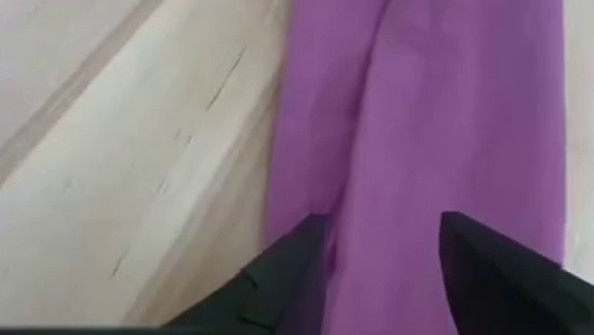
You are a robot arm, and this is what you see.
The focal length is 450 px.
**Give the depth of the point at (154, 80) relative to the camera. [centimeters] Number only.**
16.1

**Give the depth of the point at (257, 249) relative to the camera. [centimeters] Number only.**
15.5

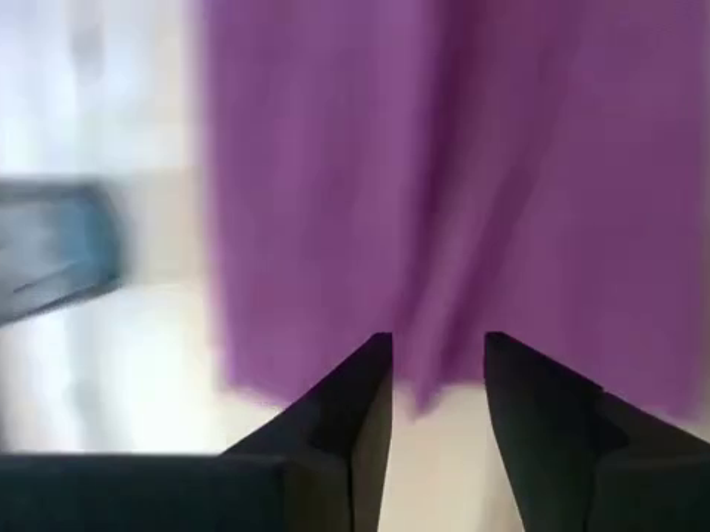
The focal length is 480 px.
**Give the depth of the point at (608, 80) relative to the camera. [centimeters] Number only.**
11.0

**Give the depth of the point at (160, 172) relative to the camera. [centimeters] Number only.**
22.5

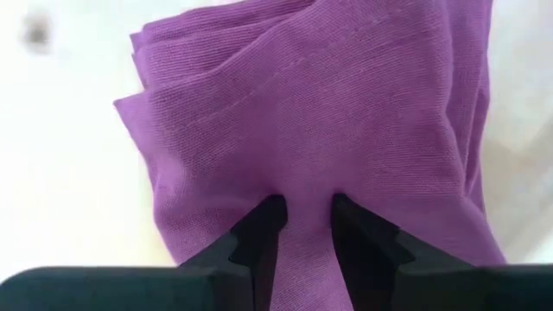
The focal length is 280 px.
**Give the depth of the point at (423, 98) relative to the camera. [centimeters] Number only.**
9.4

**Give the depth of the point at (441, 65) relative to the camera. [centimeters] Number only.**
9.1

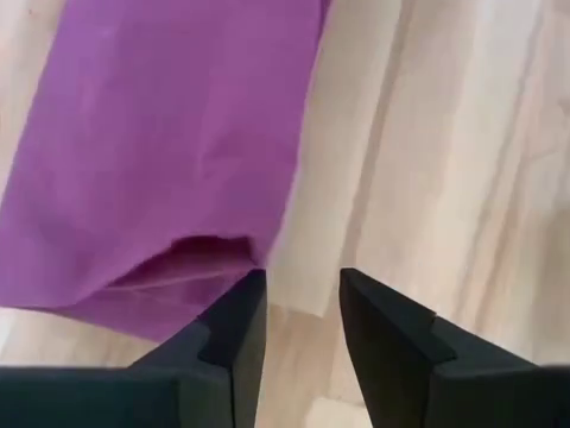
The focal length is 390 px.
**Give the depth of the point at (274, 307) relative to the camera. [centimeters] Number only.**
17.8

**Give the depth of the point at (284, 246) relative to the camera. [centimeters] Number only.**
18.3

